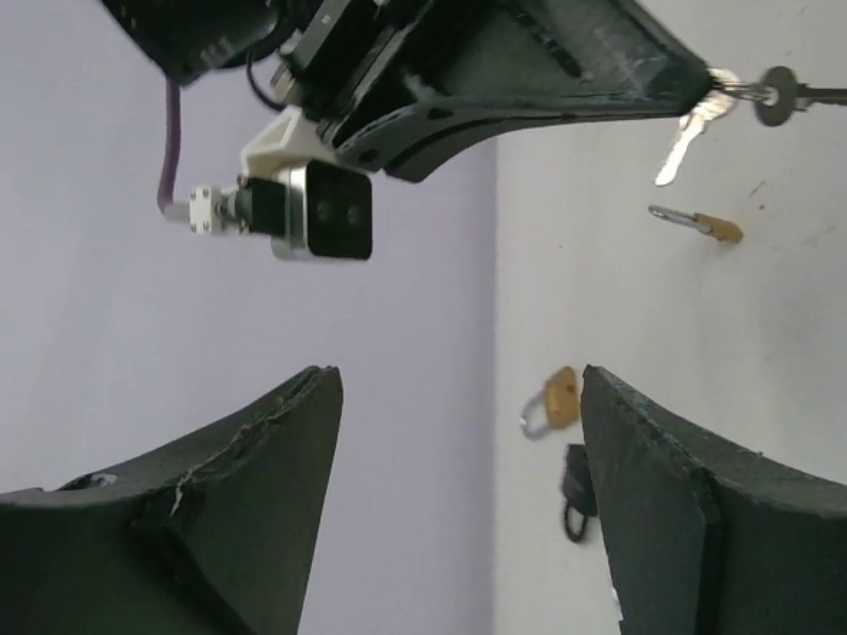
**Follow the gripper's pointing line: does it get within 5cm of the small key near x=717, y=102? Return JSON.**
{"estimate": false}

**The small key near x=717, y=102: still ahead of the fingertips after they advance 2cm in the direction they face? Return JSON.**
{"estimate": true}

